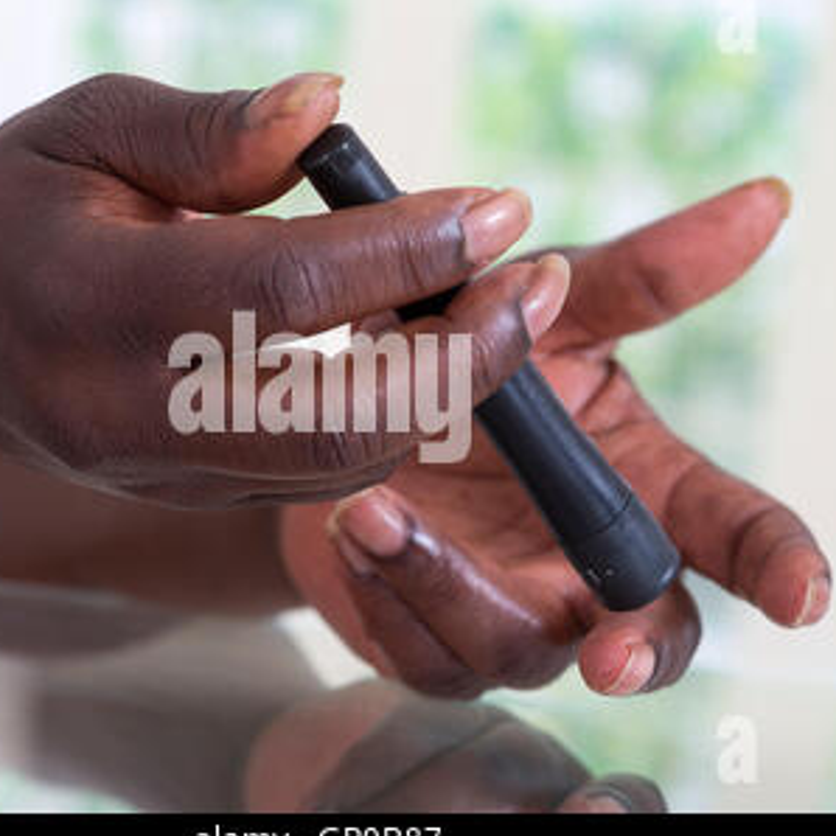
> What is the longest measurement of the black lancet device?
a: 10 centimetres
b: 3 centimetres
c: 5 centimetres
a
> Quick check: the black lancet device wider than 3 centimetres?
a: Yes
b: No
b
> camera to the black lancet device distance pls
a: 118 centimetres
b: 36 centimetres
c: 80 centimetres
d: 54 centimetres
b
